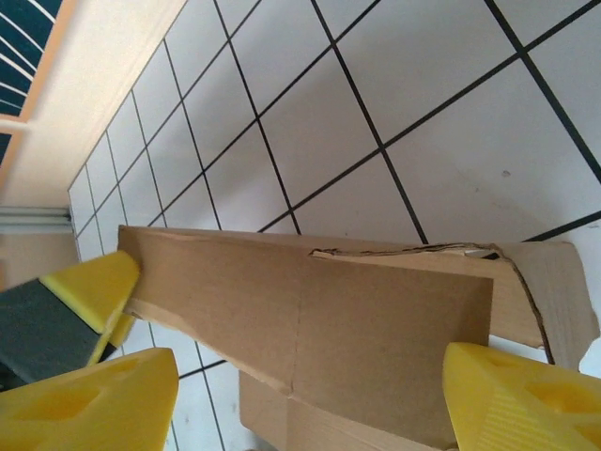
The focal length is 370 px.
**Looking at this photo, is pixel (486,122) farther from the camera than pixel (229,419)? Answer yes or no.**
no

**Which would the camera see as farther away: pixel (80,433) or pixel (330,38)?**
pixel (330,38)

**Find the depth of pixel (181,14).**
44.2 cm

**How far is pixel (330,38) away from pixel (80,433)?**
31.3 cm

